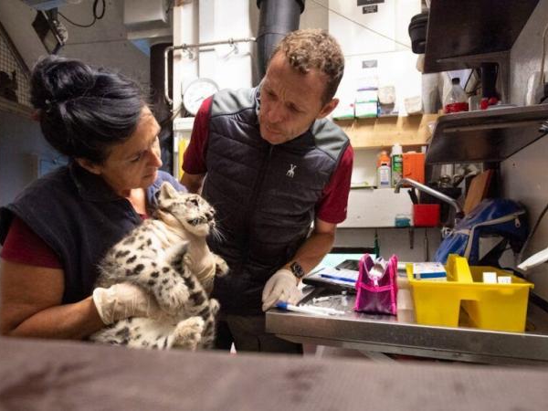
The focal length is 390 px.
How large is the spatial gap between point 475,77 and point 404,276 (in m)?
1.23

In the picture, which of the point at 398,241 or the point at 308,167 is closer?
the point at 308,167

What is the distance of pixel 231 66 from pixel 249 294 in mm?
2002

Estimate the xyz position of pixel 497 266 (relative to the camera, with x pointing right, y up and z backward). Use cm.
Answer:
(78, -21, -138)

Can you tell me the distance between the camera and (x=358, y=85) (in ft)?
8.75

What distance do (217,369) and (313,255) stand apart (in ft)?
3.86

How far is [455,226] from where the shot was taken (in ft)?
6.01

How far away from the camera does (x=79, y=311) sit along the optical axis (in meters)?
0.84

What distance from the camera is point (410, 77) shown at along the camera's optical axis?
2.65 meters

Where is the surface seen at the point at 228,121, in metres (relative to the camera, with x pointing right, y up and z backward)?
(-0.15, 0.29, -1.32)

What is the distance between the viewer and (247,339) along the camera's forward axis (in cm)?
147

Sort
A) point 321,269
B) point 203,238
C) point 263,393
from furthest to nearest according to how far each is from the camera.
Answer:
1. point 321,269
2. point 203,238
3. point 263,393

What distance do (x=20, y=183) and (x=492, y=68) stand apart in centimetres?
325

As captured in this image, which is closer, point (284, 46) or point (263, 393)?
point (263, 393)

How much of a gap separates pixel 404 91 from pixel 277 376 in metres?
2.72

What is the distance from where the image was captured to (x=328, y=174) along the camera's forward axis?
1306 mm

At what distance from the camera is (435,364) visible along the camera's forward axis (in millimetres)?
250

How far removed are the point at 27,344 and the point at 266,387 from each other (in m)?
0.17

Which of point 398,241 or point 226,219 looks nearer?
point 226,219

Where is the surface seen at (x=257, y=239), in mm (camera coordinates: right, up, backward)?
(-59, -118, -1356)

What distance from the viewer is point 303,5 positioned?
2.77 metres

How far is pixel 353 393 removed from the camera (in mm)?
214

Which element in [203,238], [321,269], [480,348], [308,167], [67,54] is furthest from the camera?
[67,54]
